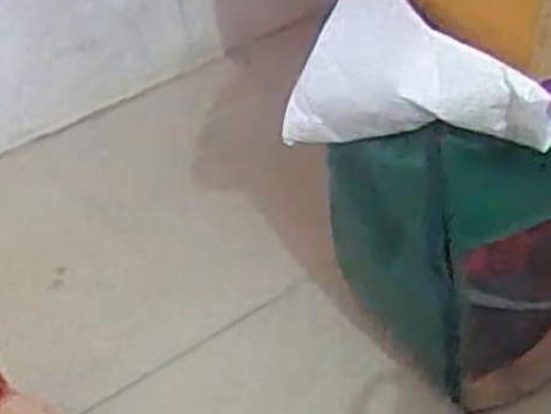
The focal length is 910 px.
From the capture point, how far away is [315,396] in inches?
44.10

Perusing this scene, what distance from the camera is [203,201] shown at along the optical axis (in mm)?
1289

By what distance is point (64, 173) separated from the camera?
4.364ft

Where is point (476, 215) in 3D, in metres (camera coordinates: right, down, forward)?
(0.187, 0.008, 0.831)

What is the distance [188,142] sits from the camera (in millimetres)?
1336

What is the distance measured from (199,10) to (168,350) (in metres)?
0.50

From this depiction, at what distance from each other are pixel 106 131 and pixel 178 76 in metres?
0.14

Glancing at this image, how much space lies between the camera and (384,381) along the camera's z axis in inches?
42.97

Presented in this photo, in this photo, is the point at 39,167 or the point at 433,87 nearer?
the point at 433,87

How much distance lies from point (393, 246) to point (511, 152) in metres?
0.17

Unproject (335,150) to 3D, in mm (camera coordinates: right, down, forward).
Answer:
(57, -53, 852)

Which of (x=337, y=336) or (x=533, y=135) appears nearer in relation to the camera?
(x=533, y=135)

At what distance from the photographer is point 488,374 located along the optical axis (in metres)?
0.99

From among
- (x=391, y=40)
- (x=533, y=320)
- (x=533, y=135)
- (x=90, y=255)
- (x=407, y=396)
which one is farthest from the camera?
(x=90, y=255)

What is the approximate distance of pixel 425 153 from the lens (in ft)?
2.59

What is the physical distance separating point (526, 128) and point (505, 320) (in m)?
0.29

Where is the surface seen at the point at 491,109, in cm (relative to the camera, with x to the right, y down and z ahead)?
(17.0, -7.7, 70.6)

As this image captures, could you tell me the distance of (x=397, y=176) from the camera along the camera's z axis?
83.1 centimetres

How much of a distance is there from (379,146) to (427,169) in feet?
0.16

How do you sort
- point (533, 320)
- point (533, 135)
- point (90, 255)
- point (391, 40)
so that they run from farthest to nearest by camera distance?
point (90, 255), point (533, 320), point (391, 40), point (533, 135)

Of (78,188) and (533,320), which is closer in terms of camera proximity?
(533,320)

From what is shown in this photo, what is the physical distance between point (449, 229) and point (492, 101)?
18.1 cm

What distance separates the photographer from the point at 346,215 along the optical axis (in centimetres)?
90.4
